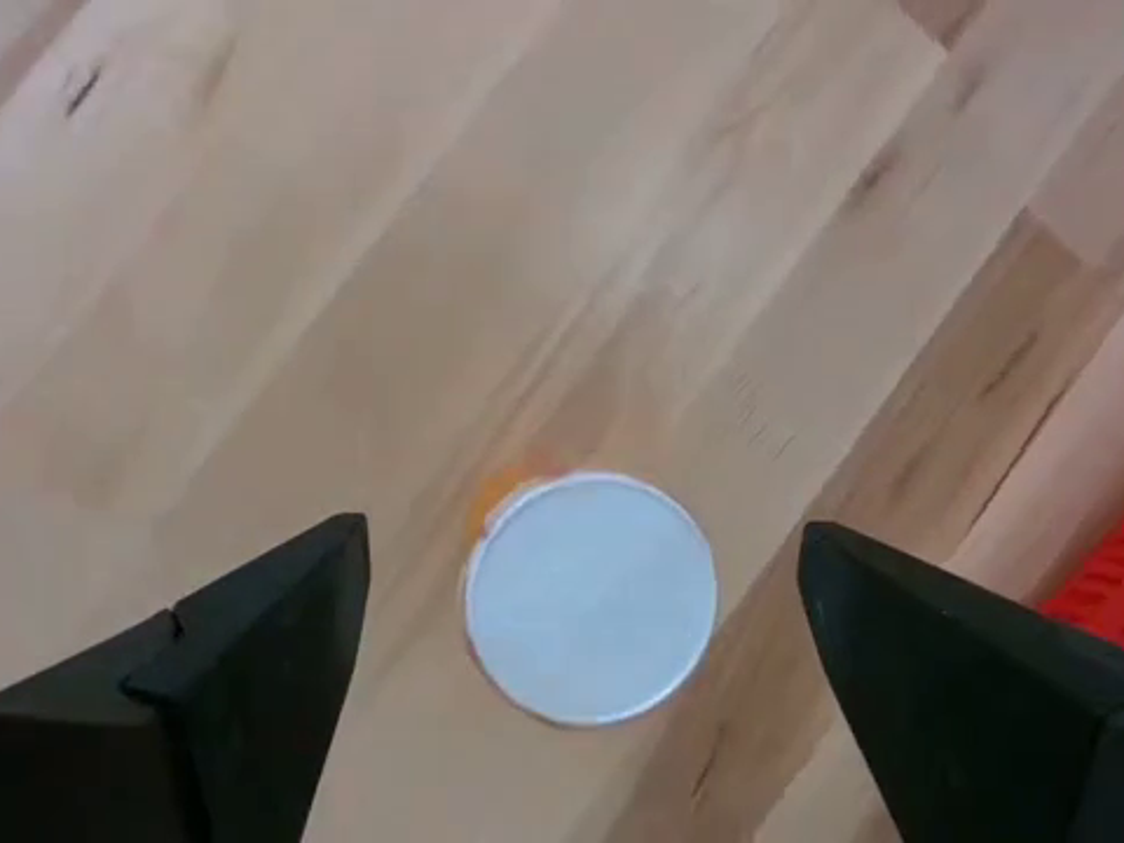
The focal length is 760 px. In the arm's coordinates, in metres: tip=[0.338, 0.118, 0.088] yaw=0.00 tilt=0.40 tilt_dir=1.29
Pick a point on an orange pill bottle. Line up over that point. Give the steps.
Orange pill bottle: pixel (591, 595)
Spot straight below the gripper: (570, 542)
Offset right in the picture ≈ 0.004 m
Offset up in the picture ≈ -0.010 m
Picture right, in the arm's axes = (cos(yaw), sin(yaw)) = (cos(0.00), sin(0.00)) = (1.000, 0.000)
Picture up, in the arm's axes = (-sin(yaw), cos(yaw)) = (0.000, 1.000)
Move = offset right × picture right + offset up × picture up = 0.004 × (1.000, 0.000) + (-0.010) × (0.000, 1.000) = (0.004, -0.010) m
Goal = tip + move = (0.338, 0.118) + (0.004, -0.010) = (0.342, 0.108) m
Length of the move = √(0.004² + (-0.010)²) = 0.011 m
Already lined up (within 0.02 m)? 0.011 < 0.02, so yes
